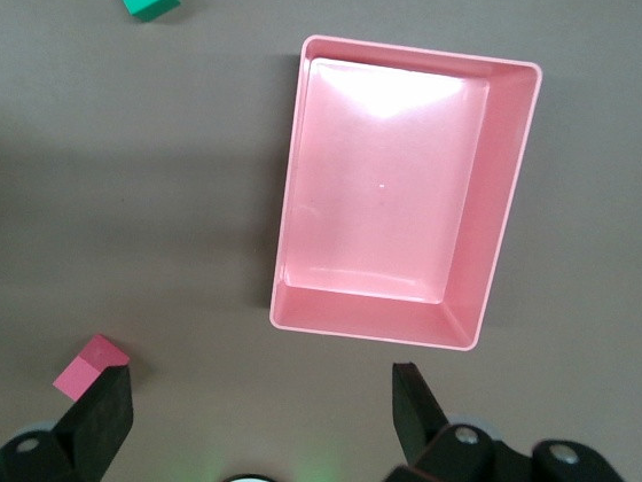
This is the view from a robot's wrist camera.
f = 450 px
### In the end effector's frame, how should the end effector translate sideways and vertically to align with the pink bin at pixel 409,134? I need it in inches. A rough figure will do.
6 right / 4 up

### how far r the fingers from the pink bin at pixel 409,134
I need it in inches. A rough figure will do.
17

